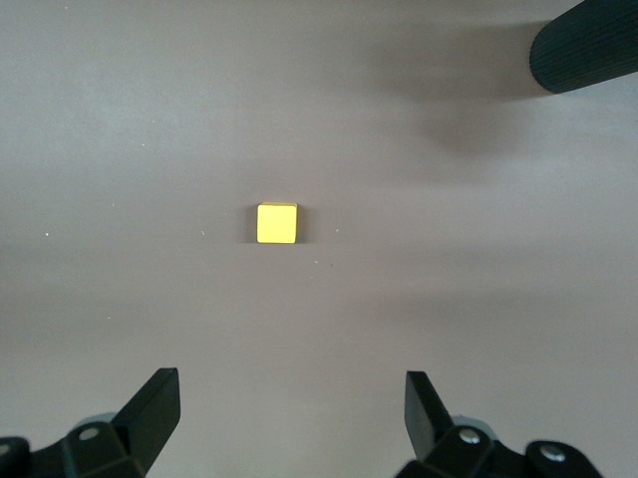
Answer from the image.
camera to point (x=285, y=449) distance pls
Roughly is fine. -> 63 cm
camera to point (x=590, y=420) distance pls
Roughly is fine. -> 63 cm
camera to point (x=261, y=365) distance pls
Roughly is fine. -> 60 cm
camera to point (x=34, y=80) distance pls
Roughly is fine. -> 50 cm
camera to point (x=310, y=180) distance pls
Roughly is fine. -> 54 cm
